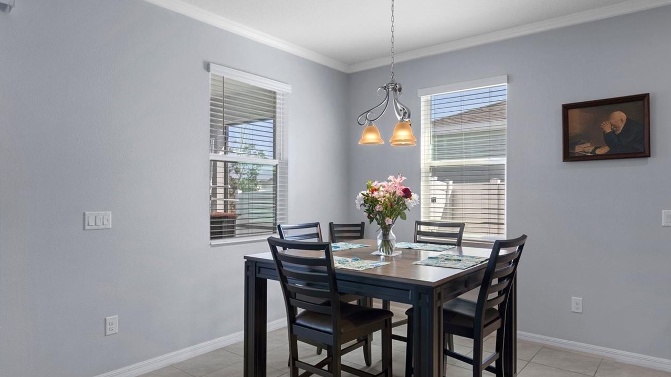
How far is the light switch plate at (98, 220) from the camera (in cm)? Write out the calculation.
Opposite edges: (83, 221), (112, 220)
Actual size ≈ 19.5 cm
Apparent size = √((112 − 83)² + (221 − 220)²) = 29 px
Focal length ≈ 400 px
Depth = focal length × actual size ÷ apparent size = 400 × 19.5 ÷ 29 = 269.0 cm
